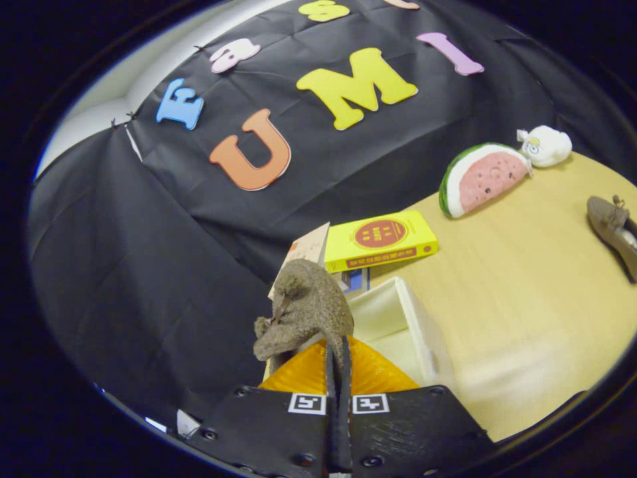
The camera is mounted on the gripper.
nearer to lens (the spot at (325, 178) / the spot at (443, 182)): the spot at (443, 182)
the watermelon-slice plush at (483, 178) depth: 0.395 m
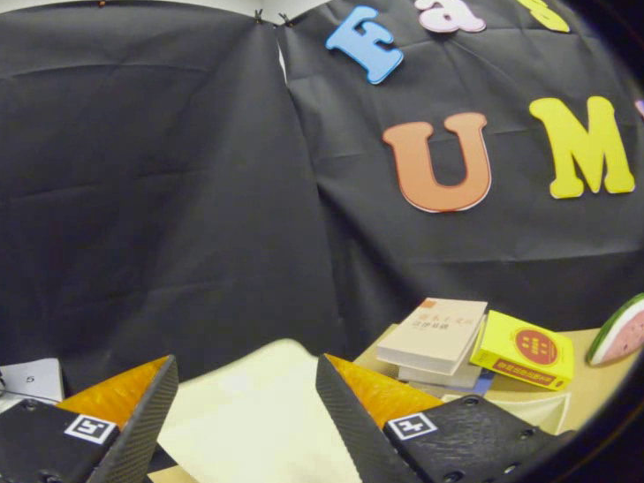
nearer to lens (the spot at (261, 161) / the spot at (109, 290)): the spot at (109, 290)
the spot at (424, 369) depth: 0.450 m
